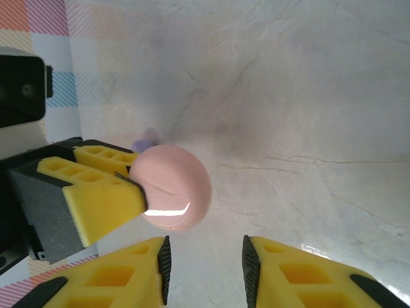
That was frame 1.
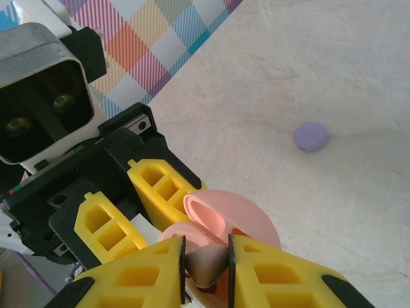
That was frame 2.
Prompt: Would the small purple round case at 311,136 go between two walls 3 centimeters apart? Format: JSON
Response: {"estimate": false}

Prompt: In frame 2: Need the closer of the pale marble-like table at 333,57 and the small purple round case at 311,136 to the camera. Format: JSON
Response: {"estimate": "small purple round case"}

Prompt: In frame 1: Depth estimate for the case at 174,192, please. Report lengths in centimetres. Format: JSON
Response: {"estimate_cm": 12.8}

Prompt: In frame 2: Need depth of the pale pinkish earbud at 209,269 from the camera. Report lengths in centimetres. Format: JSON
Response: {"estimate_cm": 8.4}

